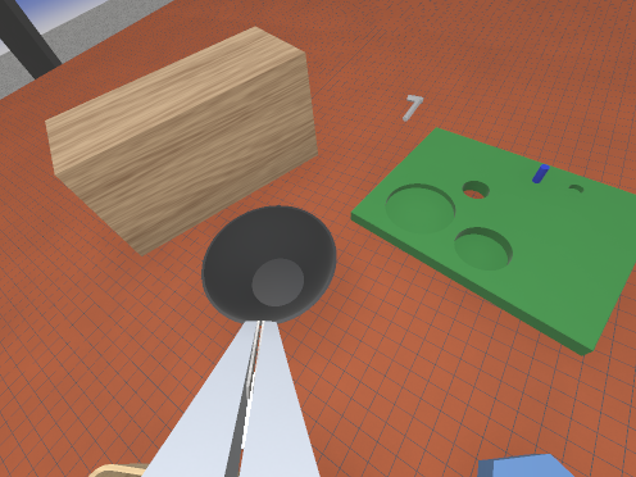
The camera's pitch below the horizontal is 55 degrees.
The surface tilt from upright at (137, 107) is 90 degrees.
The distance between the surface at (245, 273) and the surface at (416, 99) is 0.24 m.
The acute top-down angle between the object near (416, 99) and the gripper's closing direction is 55 degrees.
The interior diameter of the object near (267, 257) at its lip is 0.08 m.
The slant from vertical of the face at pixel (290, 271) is 90 degrees.
